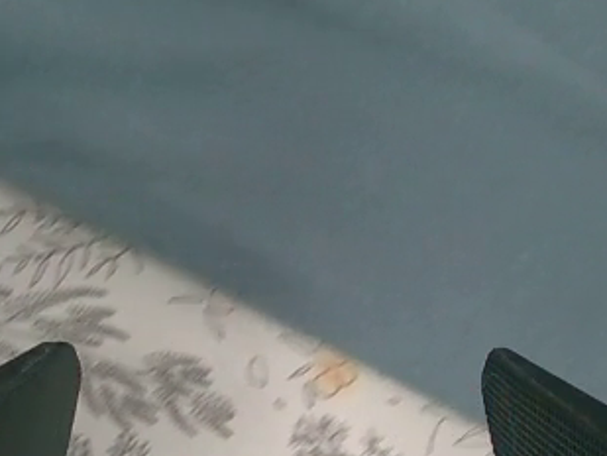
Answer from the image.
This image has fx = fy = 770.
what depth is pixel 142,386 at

Estimated at 21.4 centimeters.

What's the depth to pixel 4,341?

Depth: 20.3 centimeters.

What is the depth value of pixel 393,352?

Pixel 393,352 sits about 23.3 centimeters away.

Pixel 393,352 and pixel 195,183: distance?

It comes to 7.9 centimeters.

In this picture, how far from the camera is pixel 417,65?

About 22.5 centimeters.

